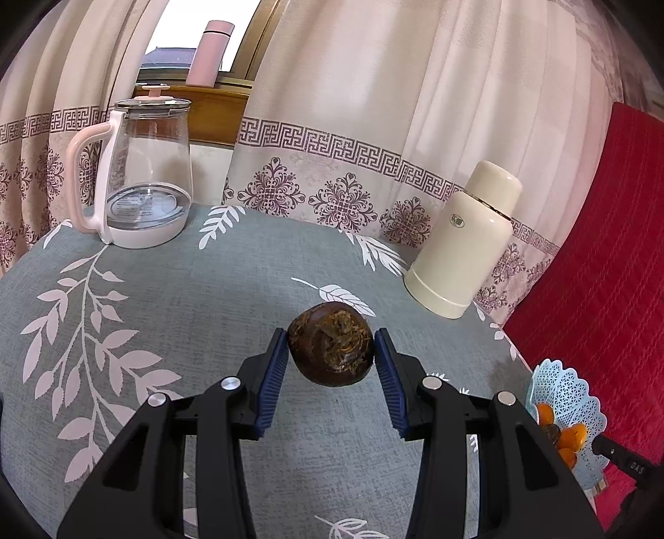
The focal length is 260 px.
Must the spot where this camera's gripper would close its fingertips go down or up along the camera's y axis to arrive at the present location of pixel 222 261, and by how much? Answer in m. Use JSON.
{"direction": "up", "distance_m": 0.049}

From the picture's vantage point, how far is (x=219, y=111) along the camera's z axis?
1.294ft

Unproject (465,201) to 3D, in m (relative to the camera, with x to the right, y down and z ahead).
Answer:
(0.197, -0.102, 0.322)

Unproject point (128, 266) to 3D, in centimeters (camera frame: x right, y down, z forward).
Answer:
(-23.5, -0.6, 23.0)

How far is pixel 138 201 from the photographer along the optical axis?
0.247 metres

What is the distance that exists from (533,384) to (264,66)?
1.948 feet

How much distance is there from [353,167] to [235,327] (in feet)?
1.285

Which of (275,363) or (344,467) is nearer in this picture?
(275,363)

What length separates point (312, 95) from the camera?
0.391m

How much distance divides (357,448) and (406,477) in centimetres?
5.0

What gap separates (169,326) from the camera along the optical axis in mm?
197

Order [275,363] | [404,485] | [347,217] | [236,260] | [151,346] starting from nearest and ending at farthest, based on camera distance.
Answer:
[275,363]
[404,485]
[151,346]
[236,260]
[347,217]

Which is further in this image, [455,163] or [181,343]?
[455,163]

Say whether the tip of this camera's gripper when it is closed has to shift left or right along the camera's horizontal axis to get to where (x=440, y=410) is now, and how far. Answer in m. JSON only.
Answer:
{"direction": "right", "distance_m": 0.033}

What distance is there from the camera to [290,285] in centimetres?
31.0

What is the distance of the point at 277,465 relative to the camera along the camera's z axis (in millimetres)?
137

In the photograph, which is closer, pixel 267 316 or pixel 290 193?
pixel 267 316

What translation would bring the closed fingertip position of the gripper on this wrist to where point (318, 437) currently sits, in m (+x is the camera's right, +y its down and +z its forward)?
(-0.008, 0.092, 0.036)

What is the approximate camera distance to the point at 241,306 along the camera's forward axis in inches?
9.93

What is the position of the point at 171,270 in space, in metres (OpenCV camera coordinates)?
(-0.183, -0.002, 0.255)

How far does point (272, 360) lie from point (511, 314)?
1267 millimetres

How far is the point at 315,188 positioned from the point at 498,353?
45.8 cm

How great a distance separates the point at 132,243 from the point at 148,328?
0.143 meters

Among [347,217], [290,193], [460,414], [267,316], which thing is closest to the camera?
[460,414]

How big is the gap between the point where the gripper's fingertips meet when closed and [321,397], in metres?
0.100

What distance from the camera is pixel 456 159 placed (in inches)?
19.89

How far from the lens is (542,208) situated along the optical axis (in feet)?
1.945
